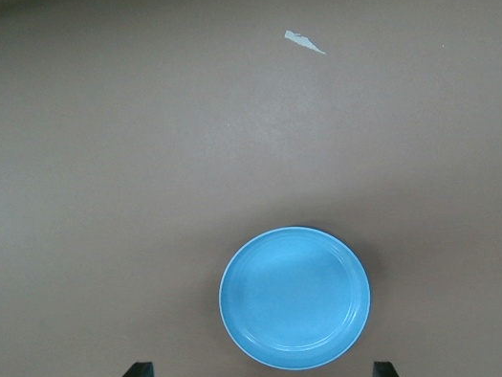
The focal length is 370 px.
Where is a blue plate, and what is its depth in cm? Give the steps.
Location: (294, 293)
Edges: (220, 298), (369, 298)
Span in pixels = 369 - 220 = 149 px
Physical span: about 19.6 cm
Depth = focal length * physical span / span in pixels = 370 * 19.6 / 149 = 48.7 cm
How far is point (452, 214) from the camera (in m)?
0.49
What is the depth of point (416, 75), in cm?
46.0
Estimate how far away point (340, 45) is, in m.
0.46
